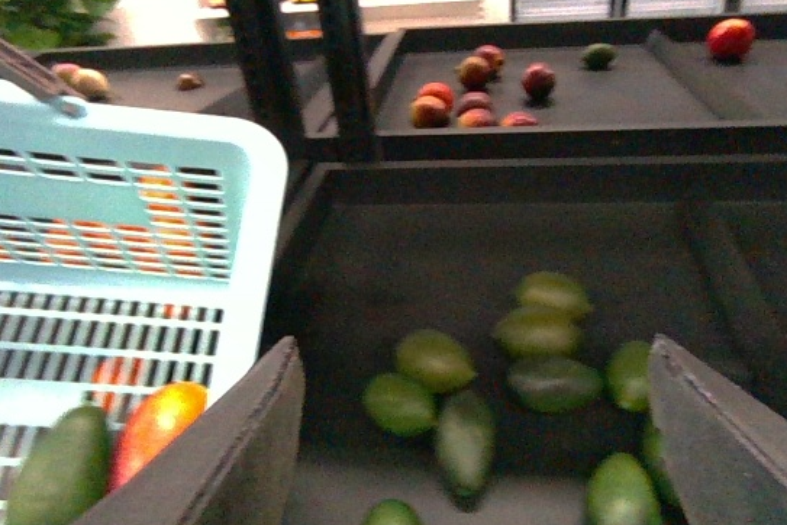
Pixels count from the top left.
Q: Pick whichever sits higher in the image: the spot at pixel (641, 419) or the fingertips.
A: the fingertips
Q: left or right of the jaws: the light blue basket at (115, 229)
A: left
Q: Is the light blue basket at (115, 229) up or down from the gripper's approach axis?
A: down
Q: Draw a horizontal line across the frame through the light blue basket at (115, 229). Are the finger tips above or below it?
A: below
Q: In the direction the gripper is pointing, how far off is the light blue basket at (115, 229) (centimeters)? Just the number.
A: 29.0
